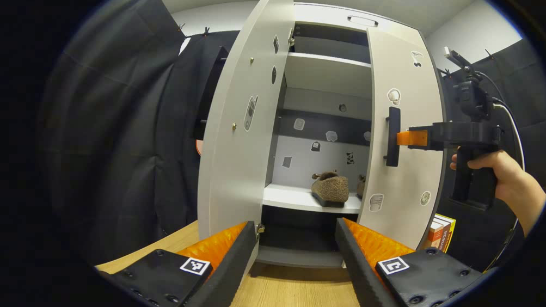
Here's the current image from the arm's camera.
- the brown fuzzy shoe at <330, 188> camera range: 377 millimeters
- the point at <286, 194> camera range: 490 millimeters
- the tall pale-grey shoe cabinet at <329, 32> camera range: 431 millimeters
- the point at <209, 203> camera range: 155 millimeters
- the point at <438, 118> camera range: 299 millimeters
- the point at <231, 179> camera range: 208 millimeters
